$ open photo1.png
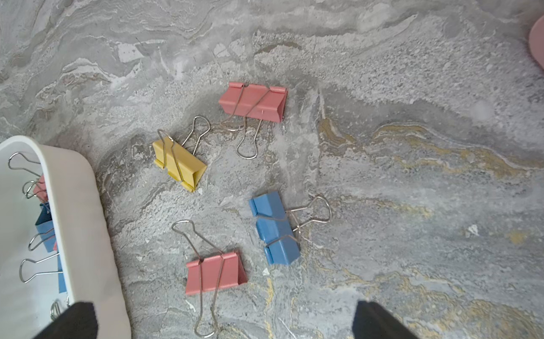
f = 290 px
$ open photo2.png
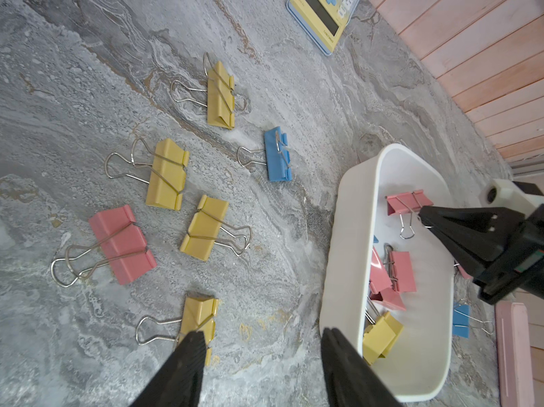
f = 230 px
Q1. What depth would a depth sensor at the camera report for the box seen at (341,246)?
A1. 25.0 cm

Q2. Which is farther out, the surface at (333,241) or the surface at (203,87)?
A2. the surface at (333,241)

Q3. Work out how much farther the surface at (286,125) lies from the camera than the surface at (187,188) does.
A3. 6.6 cm

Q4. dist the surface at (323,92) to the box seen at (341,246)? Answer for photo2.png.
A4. 18.6 cm

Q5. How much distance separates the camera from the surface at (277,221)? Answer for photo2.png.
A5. 24.5 cm

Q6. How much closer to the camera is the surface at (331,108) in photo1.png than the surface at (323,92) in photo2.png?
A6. 7.1 cm

